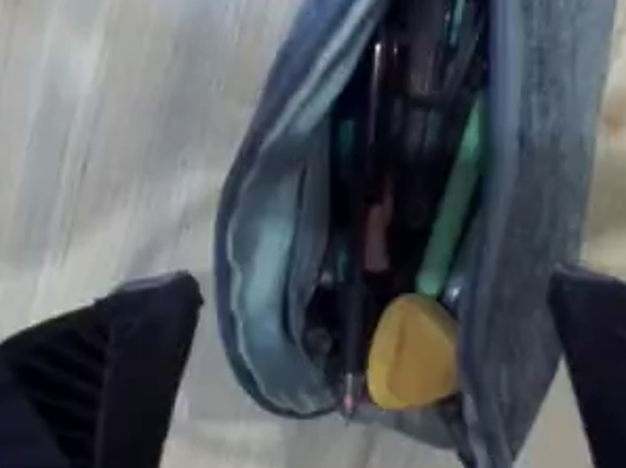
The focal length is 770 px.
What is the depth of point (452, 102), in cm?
25.8
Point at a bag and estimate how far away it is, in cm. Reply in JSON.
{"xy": [530, 123], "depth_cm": 20.1}
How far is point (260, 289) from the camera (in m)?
0.228
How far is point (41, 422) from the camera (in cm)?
14.5
